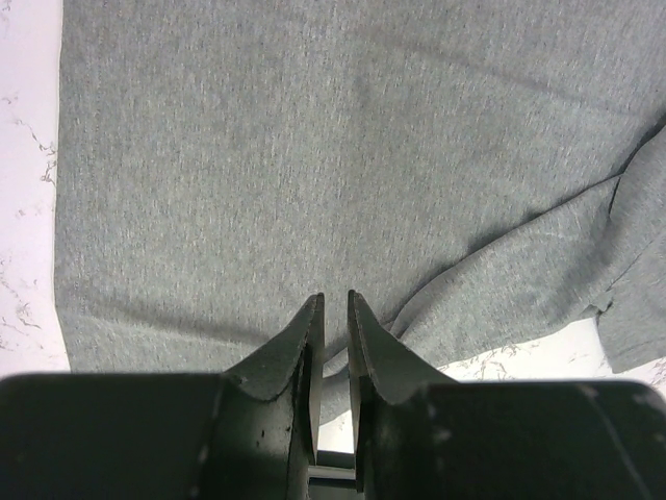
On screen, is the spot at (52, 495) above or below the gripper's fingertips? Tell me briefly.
The spot at (52, 495) appears below the gripper's fingertips in the 2D image.
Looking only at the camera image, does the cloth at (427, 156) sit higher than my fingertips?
Yes.
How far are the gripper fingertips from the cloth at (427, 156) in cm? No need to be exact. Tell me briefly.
Measured from the fingertips, the cloth at (427, 156) is 15 cm away.
